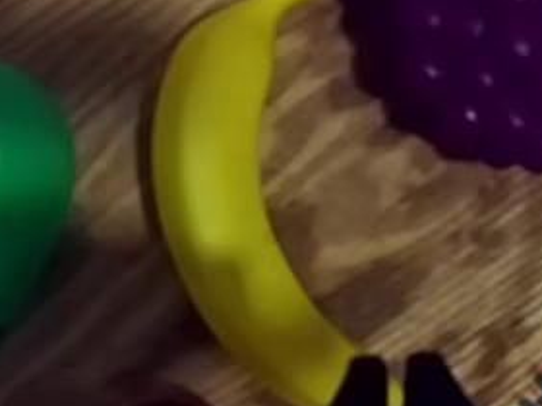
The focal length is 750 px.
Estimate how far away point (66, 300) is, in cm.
24.6
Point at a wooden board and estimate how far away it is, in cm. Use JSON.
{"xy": [415, 263], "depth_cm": 28.5}
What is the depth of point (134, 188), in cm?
25.1
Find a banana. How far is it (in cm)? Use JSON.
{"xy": [221, 203], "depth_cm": 22.8}
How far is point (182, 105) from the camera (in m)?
0.226
